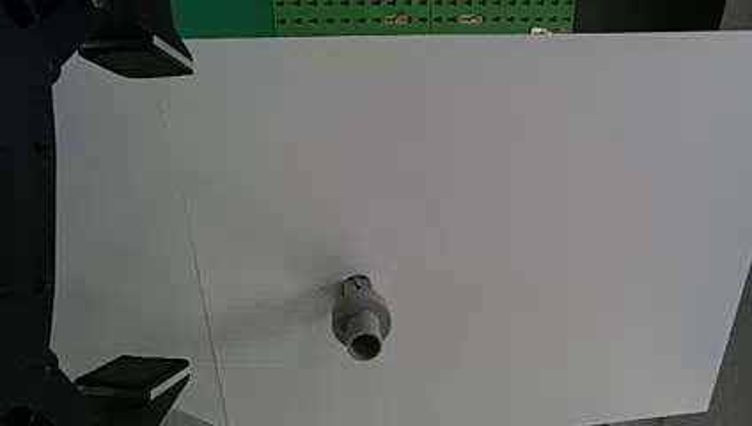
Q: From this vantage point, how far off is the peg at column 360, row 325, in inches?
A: 15.4 inches
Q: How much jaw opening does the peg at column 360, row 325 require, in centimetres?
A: 6.5 centimetres
